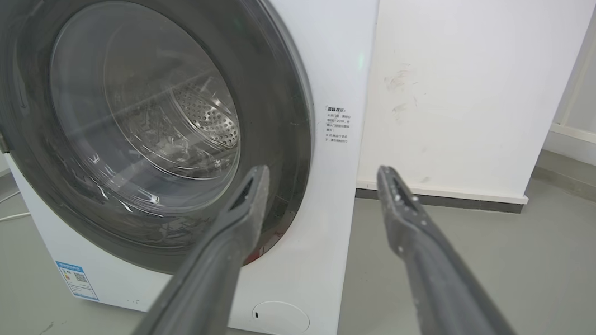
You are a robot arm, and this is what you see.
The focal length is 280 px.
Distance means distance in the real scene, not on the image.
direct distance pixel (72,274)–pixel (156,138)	16.2 inches
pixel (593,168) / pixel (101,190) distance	68.9 inches
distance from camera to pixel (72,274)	24.8 inches
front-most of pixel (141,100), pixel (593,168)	pixel (141,100)
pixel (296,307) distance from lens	21.1 inches
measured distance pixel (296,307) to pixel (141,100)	18.1 inches
